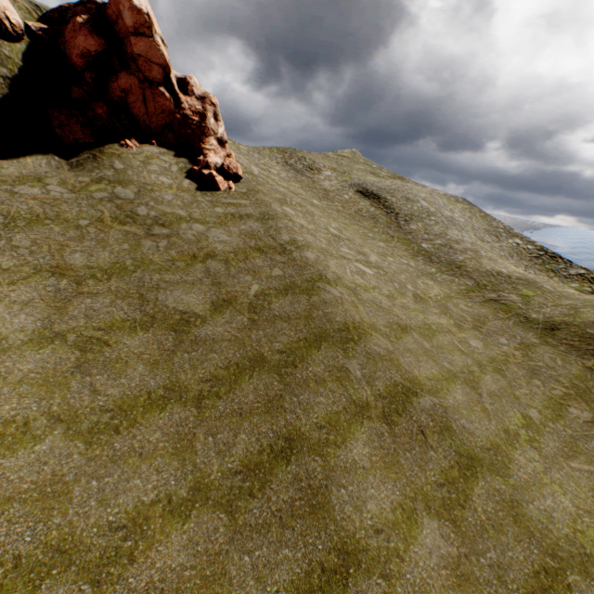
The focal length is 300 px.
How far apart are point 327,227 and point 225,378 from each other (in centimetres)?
1509

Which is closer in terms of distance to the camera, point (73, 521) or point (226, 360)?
point (73, 521)

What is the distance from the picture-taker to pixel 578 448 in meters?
13.0

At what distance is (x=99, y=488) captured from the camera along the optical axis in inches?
300

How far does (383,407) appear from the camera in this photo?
37.1 feet

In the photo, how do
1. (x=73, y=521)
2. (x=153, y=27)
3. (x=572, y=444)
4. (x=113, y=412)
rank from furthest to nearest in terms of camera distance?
(x=153, y=27) > (x=572, y=444) > (x=113, y=412) > (x=73, y=521)

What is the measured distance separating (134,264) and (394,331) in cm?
1277

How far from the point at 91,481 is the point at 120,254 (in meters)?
9.14

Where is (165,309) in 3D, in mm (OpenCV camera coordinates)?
(-5348, 510, 12094)

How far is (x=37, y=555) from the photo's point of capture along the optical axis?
6.45 meters

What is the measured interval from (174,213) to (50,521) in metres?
13.5

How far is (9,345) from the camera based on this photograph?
9203 millimetres

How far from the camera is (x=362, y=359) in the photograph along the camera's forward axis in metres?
12.5

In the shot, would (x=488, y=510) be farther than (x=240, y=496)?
Yes

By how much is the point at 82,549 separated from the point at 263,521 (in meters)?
4.17

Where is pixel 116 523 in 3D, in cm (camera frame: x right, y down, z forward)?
(-439, 552, 723)

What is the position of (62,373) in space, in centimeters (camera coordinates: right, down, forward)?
(-736, 240, 933)

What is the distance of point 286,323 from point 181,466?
21.0 ft

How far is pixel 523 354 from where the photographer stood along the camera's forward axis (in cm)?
1791

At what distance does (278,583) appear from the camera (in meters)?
7.17

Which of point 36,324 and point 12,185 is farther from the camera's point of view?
point 12,185

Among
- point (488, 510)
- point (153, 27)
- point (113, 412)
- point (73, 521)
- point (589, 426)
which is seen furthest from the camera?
point (153, 27)

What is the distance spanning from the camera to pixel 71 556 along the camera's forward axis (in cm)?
662
